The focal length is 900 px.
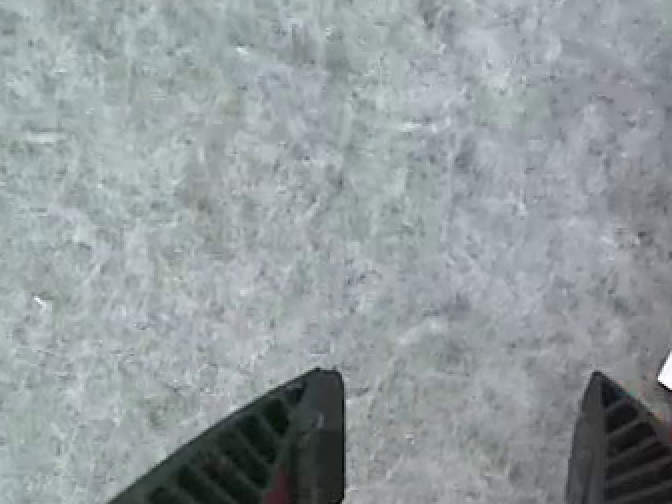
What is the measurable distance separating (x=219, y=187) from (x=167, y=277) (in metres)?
0.03

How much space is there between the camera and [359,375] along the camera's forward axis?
25.3cm

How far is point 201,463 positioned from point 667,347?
0.580ft

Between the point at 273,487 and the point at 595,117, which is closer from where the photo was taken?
the point at 273,487

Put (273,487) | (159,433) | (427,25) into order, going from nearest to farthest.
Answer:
(273,487), (427,25), (159,433)

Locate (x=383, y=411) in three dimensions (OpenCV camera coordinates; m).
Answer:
(0.013, 0.045, 0.256)

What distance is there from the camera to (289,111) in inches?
9.21

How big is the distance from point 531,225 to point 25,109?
0.439 feet

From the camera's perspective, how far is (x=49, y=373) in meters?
0.25

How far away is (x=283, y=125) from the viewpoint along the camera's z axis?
23.5cm

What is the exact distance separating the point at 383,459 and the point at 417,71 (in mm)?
110

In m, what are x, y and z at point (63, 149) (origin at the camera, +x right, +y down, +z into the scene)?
(-0.069, -0.026, 0.237)

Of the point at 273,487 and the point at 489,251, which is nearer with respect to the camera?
the point at 273,487

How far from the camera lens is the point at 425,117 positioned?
23.4cm

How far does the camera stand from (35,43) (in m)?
0.23

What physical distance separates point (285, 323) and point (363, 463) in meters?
0.05

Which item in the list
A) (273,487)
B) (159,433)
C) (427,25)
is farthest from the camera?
(159,433)

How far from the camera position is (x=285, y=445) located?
11.7 cm

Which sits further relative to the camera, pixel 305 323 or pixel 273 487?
pixel 305 323

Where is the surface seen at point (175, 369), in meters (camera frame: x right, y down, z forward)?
(-0.044, 0.032, 0.253)

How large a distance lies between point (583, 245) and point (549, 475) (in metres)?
0.07

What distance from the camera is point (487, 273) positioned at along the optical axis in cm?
24.5

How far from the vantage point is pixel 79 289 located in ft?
0.81
